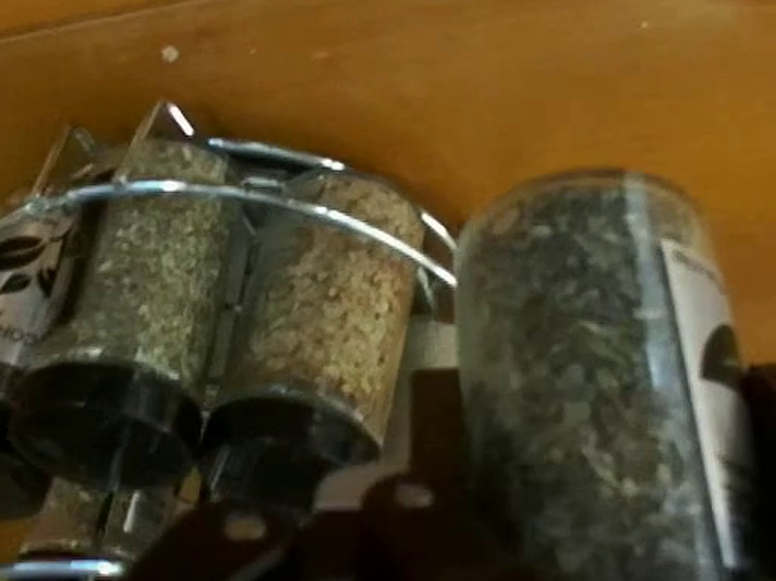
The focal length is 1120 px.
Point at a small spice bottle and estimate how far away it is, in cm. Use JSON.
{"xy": [113, 387], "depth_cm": 26.1}
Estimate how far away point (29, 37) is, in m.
0.306
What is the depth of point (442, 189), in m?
0.339
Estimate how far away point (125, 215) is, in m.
0.287
